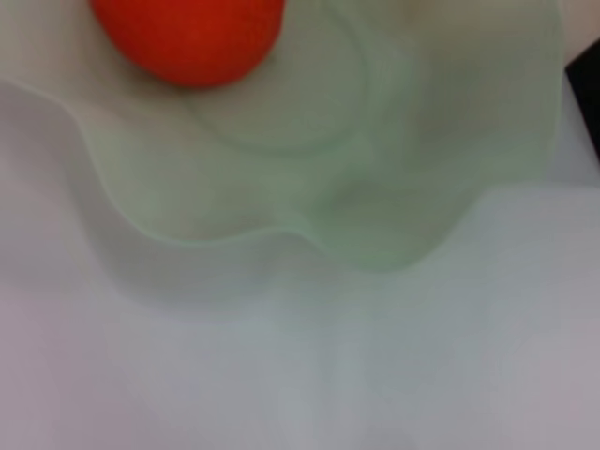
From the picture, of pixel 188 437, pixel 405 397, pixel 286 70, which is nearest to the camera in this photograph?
pixel 188 437

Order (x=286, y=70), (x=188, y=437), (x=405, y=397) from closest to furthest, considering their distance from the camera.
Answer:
(x=188, y=437) → (x=405, y=397) → (x=286, y=70)

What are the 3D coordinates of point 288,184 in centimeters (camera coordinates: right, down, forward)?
(-0.2, -1.9, 24.9)

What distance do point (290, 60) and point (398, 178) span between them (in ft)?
0.249

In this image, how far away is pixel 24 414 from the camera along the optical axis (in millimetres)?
190

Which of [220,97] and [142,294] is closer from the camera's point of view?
[142,294]

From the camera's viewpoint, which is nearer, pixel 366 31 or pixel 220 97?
pixel 220 97

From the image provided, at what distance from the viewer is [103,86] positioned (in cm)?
23.8

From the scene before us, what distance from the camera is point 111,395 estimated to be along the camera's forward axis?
0.199m

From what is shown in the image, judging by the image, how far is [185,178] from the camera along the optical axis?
9.24 inches

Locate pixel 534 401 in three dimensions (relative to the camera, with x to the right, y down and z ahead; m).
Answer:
(0.103, 0.075, 0.248)

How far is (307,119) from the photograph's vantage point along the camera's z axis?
0.862ft

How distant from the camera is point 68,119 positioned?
0.228m

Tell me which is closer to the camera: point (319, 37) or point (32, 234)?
point (32, 234)

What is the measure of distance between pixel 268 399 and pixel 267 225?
0.070 meters

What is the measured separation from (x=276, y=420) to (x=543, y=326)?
5.22 inches

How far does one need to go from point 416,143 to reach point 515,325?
0.095 m

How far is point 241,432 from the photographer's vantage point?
0.681ft

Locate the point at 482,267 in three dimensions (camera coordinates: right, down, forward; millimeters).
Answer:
(87, 18, 264)

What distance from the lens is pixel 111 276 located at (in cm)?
21.3

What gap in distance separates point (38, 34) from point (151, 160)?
7.0cm

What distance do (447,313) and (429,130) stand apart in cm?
9.0

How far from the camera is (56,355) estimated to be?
0.650 feet
